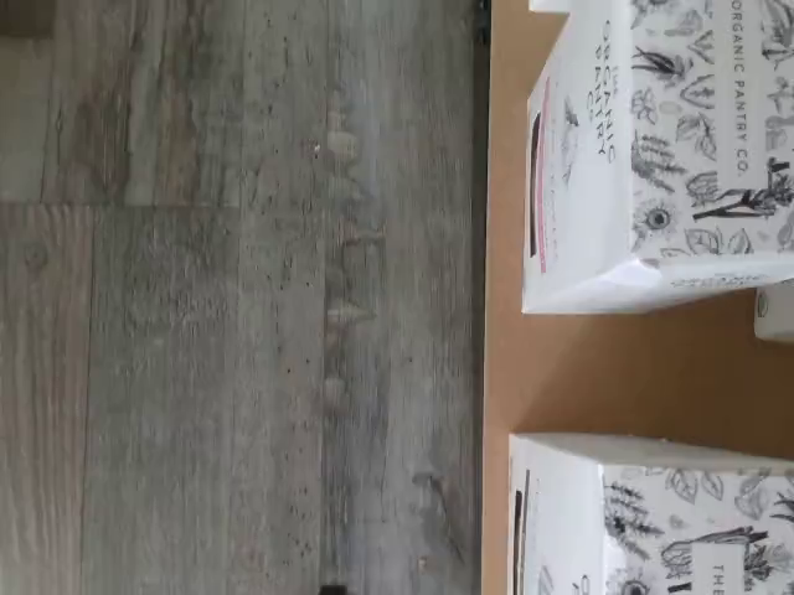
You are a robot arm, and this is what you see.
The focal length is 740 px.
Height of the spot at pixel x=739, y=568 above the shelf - 188 millimeters
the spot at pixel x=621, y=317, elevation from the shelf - 0 millimeters
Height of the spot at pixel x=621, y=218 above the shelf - 175 millimeters
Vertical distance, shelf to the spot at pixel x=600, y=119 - 155 millimeters
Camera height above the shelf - 408 millimeters
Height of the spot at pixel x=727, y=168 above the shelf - 186 millimeters
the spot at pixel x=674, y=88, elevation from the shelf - 184 millimeters
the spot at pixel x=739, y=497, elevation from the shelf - 188 millimeters
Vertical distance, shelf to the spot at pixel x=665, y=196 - 184 millimeters
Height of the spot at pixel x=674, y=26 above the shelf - 184 millimeters
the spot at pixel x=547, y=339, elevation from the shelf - 0 millimeters
